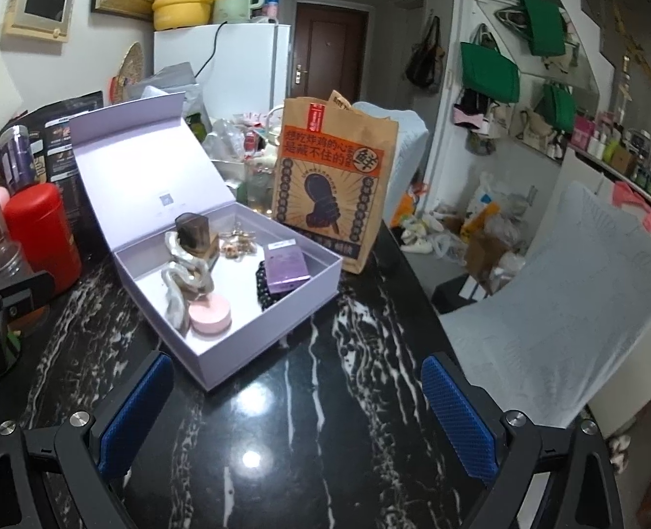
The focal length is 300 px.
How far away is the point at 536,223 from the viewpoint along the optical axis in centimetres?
174.1

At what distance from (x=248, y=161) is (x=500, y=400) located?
75.6 cm

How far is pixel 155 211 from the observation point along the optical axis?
1.269 feet

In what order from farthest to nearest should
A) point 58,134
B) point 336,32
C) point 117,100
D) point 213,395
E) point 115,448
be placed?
point 336,32 → point 117,100 → point 58,134 → point 213,395 → point 115,448

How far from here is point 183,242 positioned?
1.160 feet

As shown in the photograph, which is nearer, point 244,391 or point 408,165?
point 244,391

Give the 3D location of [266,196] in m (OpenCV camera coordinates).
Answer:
(-0.110, -0.130, 0.554)

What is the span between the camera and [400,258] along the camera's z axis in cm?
51.0

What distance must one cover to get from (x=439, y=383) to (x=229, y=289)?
0.339 meters

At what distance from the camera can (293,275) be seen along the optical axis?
0.355m

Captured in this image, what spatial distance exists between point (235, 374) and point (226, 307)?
81 mm

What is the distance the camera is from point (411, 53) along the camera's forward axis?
6.935 feet

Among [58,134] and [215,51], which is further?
[215,51]

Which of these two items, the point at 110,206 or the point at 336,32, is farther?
the point at 336,32

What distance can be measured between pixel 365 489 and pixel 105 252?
51.2cm

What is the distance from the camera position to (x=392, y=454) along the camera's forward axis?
241mm

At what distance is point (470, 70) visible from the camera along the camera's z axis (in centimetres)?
138.4

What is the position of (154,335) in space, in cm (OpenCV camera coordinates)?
(-20.1, 8.6, 31.1)

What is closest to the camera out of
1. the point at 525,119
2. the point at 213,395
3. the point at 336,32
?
the point at 213,395

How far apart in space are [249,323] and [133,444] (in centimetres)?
21.4

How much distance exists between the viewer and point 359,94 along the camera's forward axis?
137.61 inches

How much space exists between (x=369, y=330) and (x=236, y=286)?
0.607ft

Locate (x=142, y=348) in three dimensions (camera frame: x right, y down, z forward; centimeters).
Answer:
(-20.9, 9.8, 29.2)
